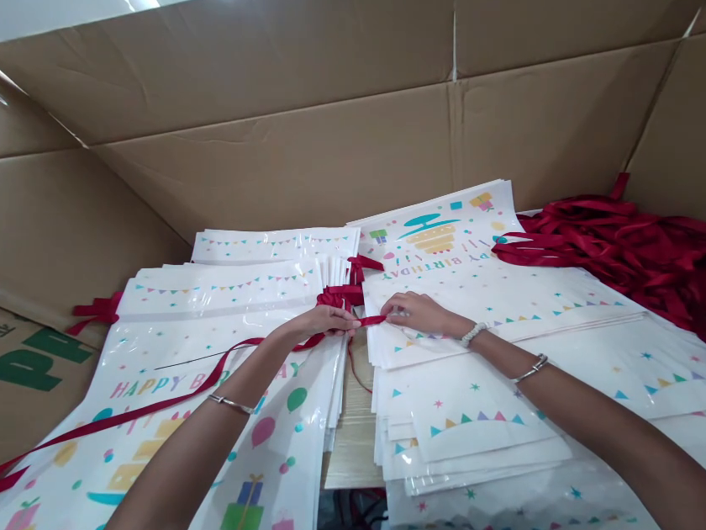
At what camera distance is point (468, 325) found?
0.353 m

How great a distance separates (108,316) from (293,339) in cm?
40.0

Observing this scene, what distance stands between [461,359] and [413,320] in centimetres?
9.6

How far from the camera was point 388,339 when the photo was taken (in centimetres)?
41.5

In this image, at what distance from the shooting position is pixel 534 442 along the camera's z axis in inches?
10.73

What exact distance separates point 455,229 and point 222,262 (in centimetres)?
57.7

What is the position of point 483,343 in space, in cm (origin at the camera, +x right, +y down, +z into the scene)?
(17.3, 13.7, 32.9)

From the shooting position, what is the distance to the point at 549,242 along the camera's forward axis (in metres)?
0.497

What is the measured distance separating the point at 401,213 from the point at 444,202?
0.353 feet

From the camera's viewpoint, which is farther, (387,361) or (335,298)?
(335,298)

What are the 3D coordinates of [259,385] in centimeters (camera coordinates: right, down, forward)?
(-11.5, 20.3, 35.6)

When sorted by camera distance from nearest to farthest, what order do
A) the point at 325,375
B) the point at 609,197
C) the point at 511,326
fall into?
the point at 511,326 → the point at 325,375 → the point at 609,197

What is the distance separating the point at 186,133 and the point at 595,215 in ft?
2.778

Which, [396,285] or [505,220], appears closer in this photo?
[396,285]

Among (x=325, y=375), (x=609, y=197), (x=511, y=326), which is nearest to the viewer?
(x=511, y=326)

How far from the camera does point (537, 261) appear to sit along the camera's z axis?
19.31 inches

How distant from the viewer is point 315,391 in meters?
0.399

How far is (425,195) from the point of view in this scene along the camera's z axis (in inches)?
23.90

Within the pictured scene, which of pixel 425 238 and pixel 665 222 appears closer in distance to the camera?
pixel 665 222

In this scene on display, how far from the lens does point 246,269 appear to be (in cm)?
60.8

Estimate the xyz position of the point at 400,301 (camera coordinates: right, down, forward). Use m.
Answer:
(0.080, 0.079, 0.426)

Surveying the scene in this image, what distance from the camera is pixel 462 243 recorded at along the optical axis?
61.6 centimetres

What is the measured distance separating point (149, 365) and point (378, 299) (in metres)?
0.441
